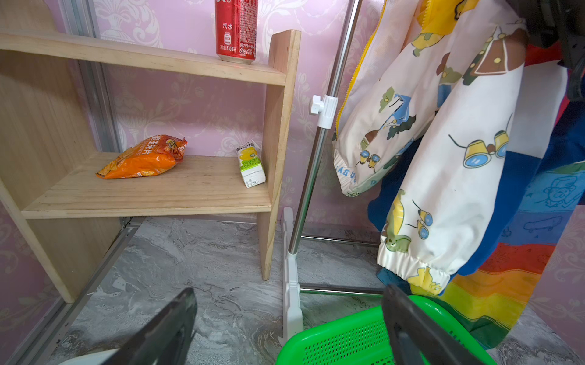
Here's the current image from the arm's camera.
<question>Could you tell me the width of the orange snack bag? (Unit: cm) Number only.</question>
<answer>6.5</answer>
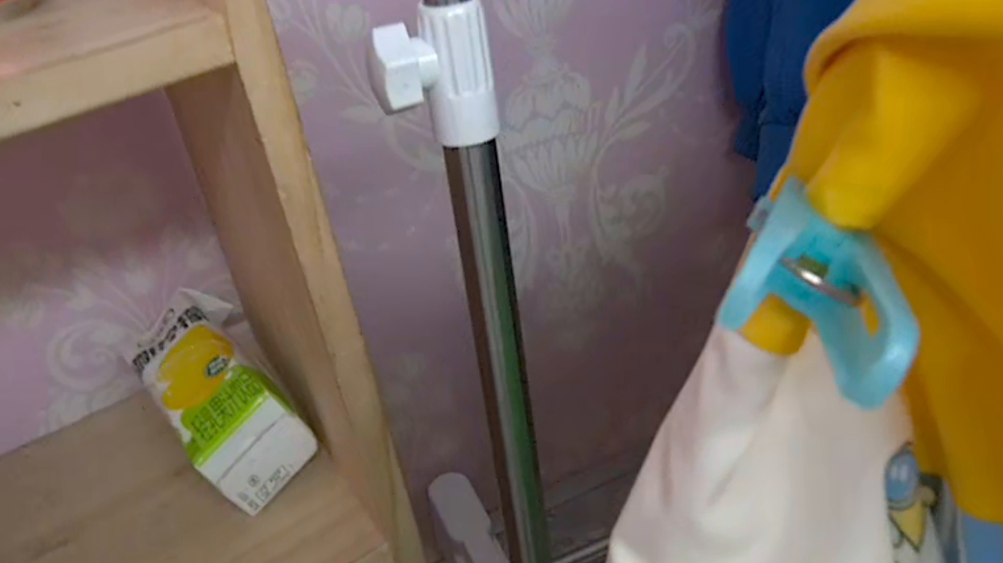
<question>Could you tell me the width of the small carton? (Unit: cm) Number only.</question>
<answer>4.5</answer>
